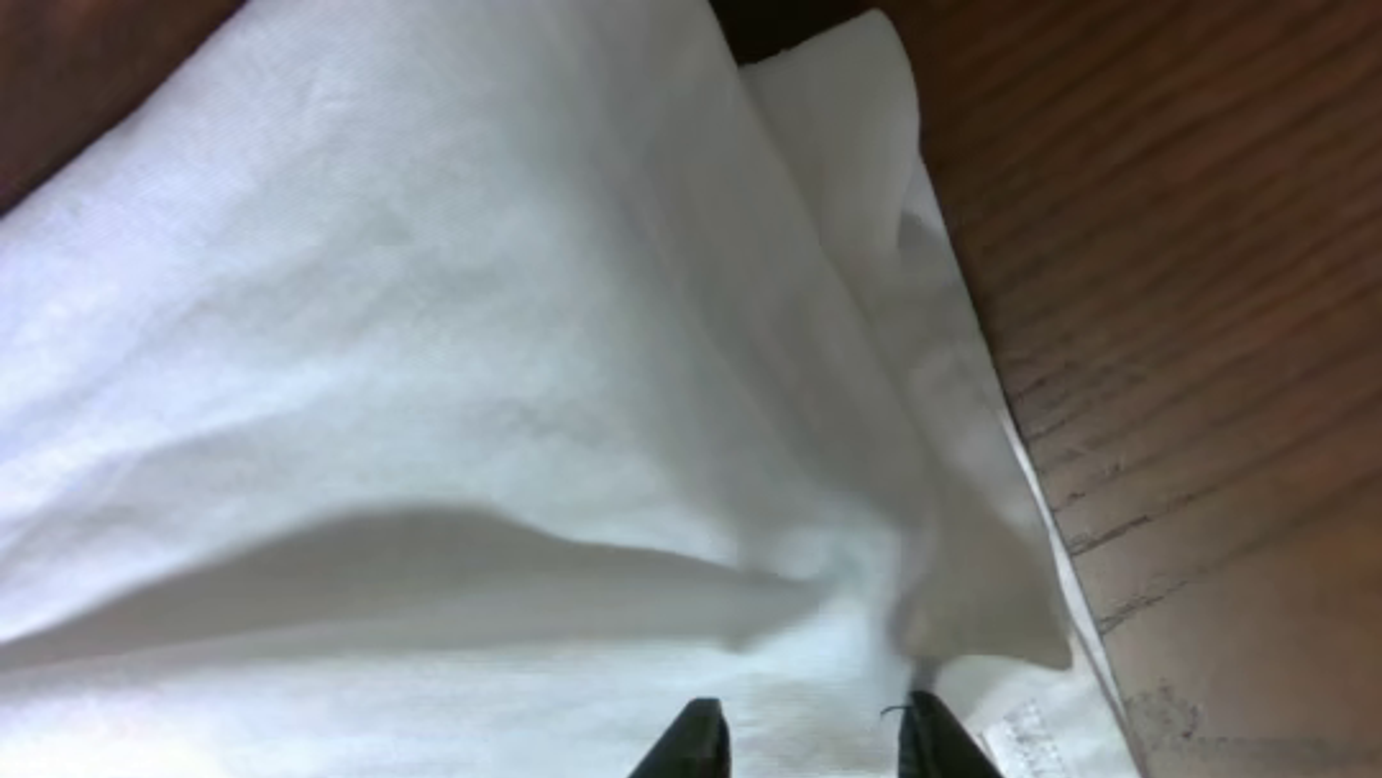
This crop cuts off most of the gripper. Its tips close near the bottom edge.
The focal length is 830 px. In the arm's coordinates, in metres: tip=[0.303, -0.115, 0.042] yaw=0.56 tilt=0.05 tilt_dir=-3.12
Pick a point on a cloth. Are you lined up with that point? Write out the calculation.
Cloth: pixel (385, 385)
Going straight down, the gripper lands at: (824, 545)
Error right in the picture ≈ -0.072 m
Error up in the picture ≈ 0.027 m
Picture right, in the arm's axes = (cos(yaw), sin(yaw)) = (cos(0.56), sin(0.56)) = (0.847, 0.531)
Picture up, in the arm's axes = (-sin(yaw), cos(yaw)) = (-0.531, 0.847)
Move = error right × picture right + error up × picture up = -0.072 × (0.847, 0.531) + 0.027 × (-0.531, 0.847) = (-0.075, -0.015) m
Goal = tip + move = (0.303, -0.115) + (-0.075, -0.015) = (0.228, -0.130) m
Distance to move = √((-0.075)² + (-0.015)²) = 0.076 m
Lined up (within 0.02 m)? 0.076 ≥ 0.02, so no
